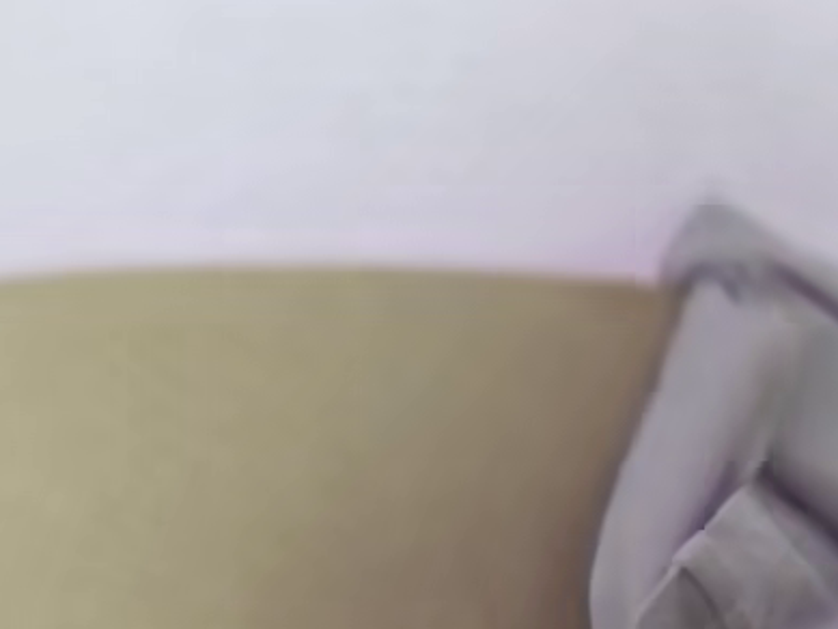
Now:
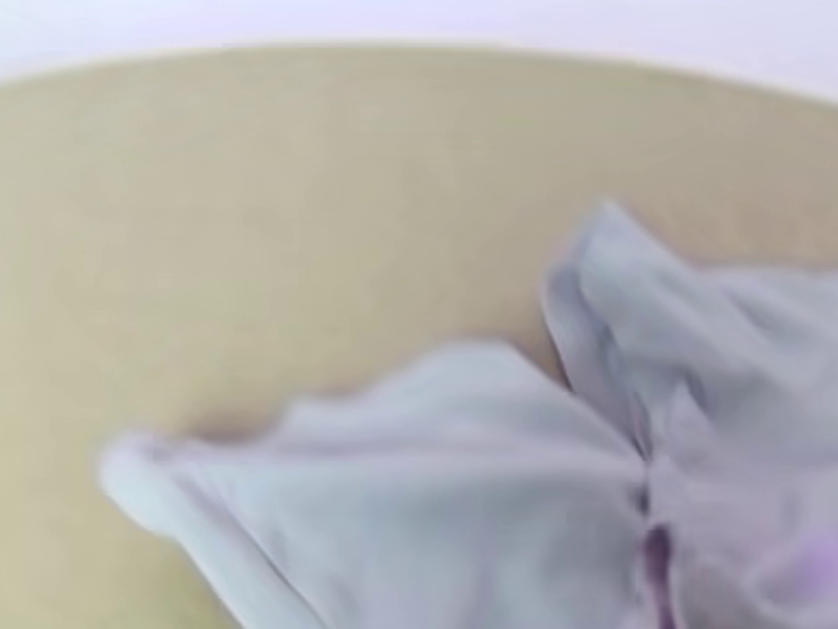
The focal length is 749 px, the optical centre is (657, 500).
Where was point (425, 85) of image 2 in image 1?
[169, 404]
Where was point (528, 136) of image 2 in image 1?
[347, 550]
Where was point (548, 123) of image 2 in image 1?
[394, 502]
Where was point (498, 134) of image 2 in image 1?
[285, 550]
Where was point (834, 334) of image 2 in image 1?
out of view
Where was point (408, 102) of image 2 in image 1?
[126, 461]
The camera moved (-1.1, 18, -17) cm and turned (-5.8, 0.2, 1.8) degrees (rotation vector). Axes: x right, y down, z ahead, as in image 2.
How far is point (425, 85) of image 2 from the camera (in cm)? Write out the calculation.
Same point in image 1: (169, 404)
Lens distortion: too large to triangulate
Depth ≈ 33.3 cm
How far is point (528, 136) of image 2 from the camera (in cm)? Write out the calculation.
Same point in image 1: (347, 550)
Lens distortion: too large to triangulate
Depth ≈ 33.8 cm
